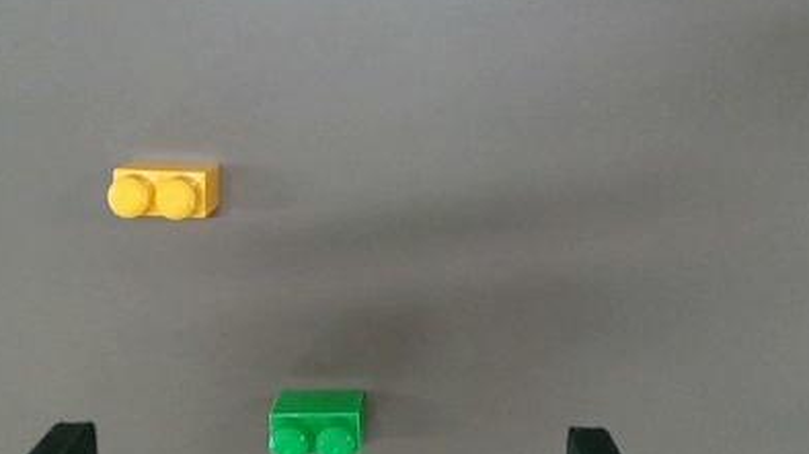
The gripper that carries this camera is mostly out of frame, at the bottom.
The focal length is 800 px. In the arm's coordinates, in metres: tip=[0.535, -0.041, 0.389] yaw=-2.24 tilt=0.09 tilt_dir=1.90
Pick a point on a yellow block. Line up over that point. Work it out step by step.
Yellow block: pixel (177, 192)
Going straight down, the gripper lands at: (398, 142)
Gap right in the picture: about -0.143 m
Gap up in the picture: about -0.024 m
Picture right, in the arm's axes = (cos(yaw), sin(yaw)) = (cos(-2.24), sin(-2.24)) = (-0.620, -0.784)
Picture up, in the arm's axes = (-sin(yaw), cos(yaw)) = (0.784, -0.620)
Move = gap right * picture right + gap up * picture up = -0.143 * (-0.620, -0.784) + (-0.024) * (0.784, -0.620) = (0.070, 0.127) m
Target = tip + move = (0.535, -0.041) + (0.070, 0.127) = (0.605, 0.086) m
Distance to move = sqrt(0.070^2 + 0.127^2) = 0.145 m
Lined up before the move (within 0.02 m)? 0.145 >= 0.02, so no
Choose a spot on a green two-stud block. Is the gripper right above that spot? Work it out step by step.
Green two-stud block: pixel (319, 422)
Going straight down, the gripper lands at: (398, 142)
Gap right in the picture: about -0.056 m
Gap up in the picture: about -0.187 m
Picture right, in the arm's axes = (cos(yaw), sin(yaw)) = (cos(-2.24), sin(-2.24)) = (-0.620, -0.784)
Picture up, in the arm's axes = (-sin(yaw), cos(yaw)) = (0.784, -0.620)
Move = gap right * picture right + gap up * picture up = -0.056 * (-0.620, -0.784) + (-0.187) * (0.784, -0.620) = (-0.112, 0.160) m
Target = tip + move = (0.535, -0.041) + (-0.112, 0.160) = (0.423, 0.119) m
Distance to move = sqrt((-0.112)^2 + 0.160^2) = 0.195 m
Lined up (within 0.02 m)? 0.195 >= 0.02, so no
